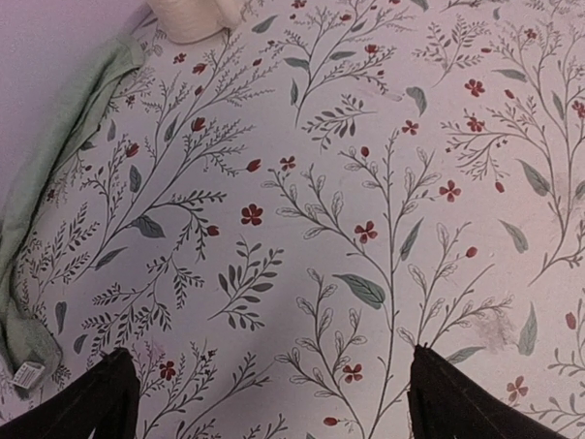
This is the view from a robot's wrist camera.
With the cream mug at x=183, y=0 as the reference, is the sage green towel at x=34, y=199 to its left or right in the image?

Left

From the camera's view, compared with the cream mug at x=183, y=0, is the small white tag at x=26, y=375 right or left?

Left

Which way does the small white tag at x=26, y=375 have to go in the picture to reach the sage green towel at x=34, y=199? Up or down?

Up

On screen, is the cream mug at x=183, y=0 positioned down or up compared with the small white tag at x=26, y=375?

Up

